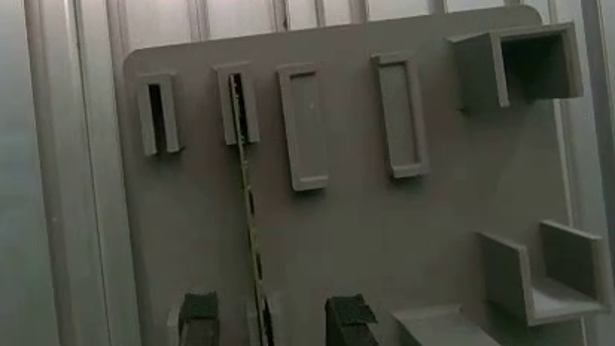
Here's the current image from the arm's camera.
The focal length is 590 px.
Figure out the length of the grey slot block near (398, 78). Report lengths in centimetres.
Approximately 5.8cm.

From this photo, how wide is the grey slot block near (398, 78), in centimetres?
Best guess: 1.8cm.

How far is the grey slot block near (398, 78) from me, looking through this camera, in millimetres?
Looks like 278mm.

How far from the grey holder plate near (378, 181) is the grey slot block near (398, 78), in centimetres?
About 5.0cm.

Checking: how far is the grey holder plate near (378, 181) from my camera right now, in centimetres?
Looks like 28.5cm.

